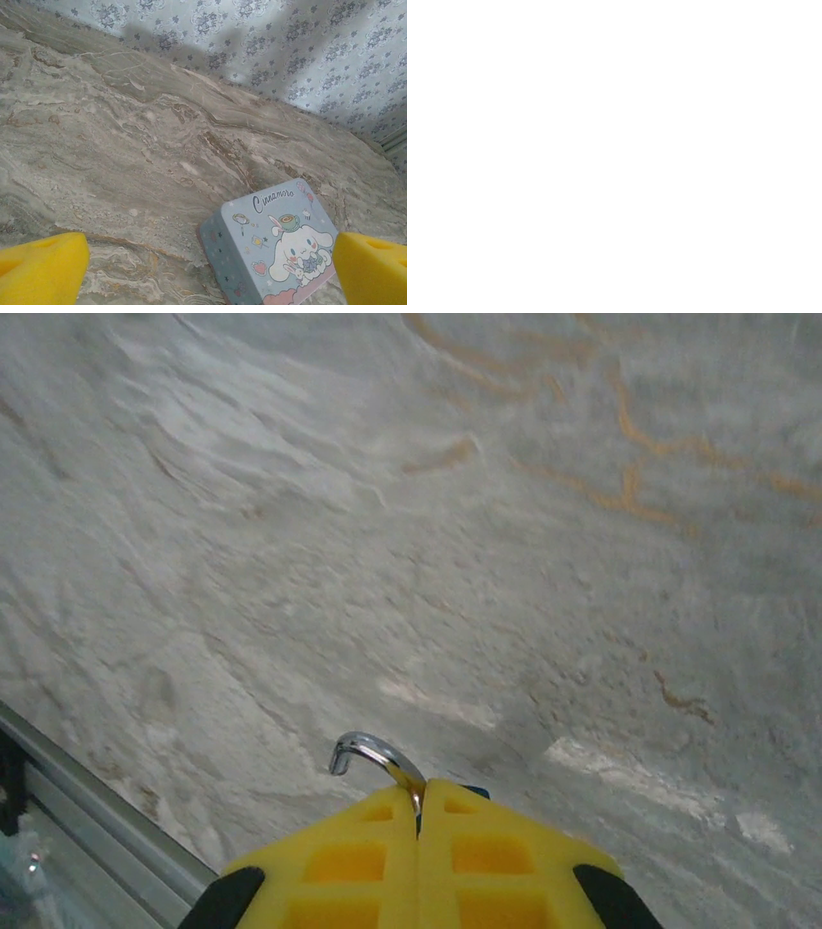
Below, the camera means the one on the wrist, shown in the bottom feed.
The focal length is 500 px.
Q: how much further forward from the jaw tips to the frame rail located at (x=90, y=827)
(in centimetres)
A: Looks like 15 centimetres.
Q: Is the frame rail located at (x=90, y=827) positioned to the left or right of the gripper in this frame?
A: Going by the photo, left.
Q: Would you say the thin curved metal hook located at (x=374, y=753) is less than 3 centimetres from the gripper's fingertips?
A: Yes.
